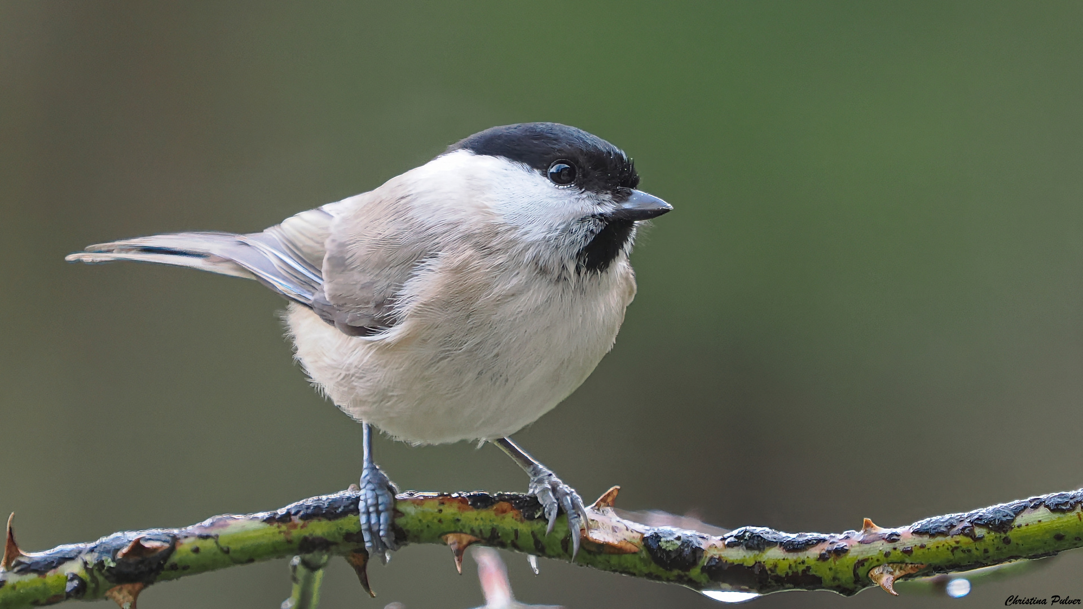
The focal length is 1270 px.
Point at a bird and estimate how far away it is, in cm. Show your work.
Position in the image: (447, 296)
Edges: (75, 261), (668, 209)
Span in the image = √((668 - 75)² + (261 - 209)²) = 595 px
True span ≈ 10.8 cm
Depth = focal length · true span / span in the image = 1270 · 10.8 / 595 = 23.1 cm
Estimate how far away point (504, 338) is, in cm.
21.8
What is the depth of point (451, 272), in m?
0.227
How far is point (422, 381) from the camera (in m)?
0.221
